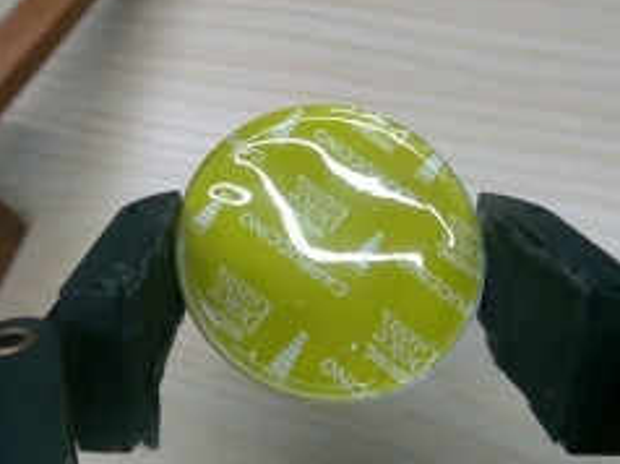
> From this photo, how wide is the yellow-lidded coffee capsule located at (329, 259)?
4.6 centimeters
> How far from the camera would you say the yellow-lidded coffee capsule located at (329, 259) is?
About 8.3 centimeters from the camera.
